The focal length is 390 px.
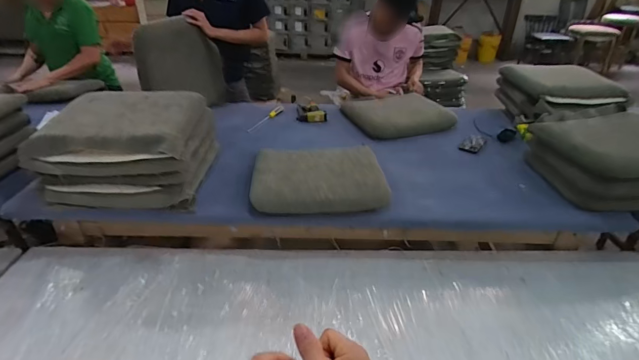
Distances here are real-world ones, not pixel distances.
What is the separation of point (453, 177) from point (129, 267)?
1141 mm

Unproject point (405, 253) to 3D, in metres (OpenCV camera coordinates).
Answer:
(0.279, 0.237, 1.254)

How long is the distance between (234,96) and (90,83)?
0.878 metres

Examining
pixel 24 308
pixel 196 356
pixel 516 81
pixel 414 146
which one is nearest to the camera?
pixel 196 356

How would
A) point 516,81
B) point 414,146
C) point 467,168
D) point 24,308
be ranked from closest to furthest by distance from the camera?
1. point 24,308
2. point 467,168
3. point 414,146
4. point 516,81

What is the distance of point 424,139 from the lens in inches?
66.81

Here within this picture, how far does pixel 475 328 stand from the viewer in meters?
1.021

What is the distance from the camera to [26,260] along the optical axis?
3.966 feet

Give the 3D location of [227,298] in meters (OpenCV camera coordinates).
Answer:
(-0.259, 0.335, 1.089)

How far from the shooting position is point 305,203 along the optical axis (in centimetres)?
114.7

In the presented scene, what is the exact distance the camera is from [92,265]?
1188 mm

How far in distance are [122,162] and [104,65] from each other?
1.565 metres

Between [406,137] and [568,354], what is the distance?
3.329 feet

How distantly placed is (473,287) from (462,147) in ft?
2.094

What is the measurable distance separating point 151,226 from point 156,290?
249 millimetres

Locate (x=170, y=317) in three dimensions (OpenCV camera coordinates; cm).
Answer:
(-39.6, 36.4, 102.4)

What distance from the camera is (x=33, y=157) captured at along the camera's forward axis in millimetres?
1096

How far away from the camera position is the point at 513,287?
1.141m

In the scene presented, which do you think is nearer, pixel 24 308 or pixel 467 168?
pixel 24 308

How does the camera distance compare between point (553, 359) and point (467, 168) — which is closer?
point (553, 359)

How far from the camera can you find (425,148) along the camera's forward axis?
1.636m

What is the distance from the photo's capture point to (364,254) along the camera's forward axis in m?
1.249

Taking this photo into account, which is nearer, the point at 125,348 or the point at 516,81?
the point at 125,348
